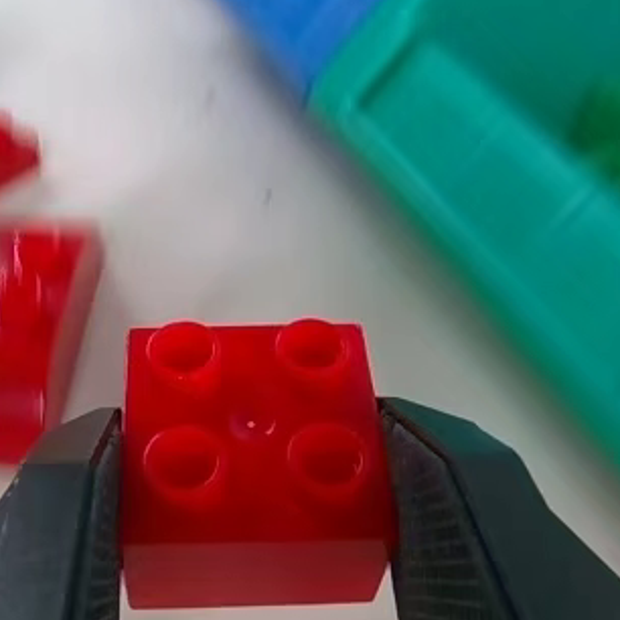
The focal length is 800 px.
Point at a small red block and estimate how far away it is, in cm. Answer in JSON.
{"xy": [256, 460], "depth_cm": 9.1}
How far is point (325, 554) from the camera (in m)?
0.089
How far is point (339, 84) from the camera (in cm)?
18.4
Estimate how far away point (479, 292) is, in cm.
15.3
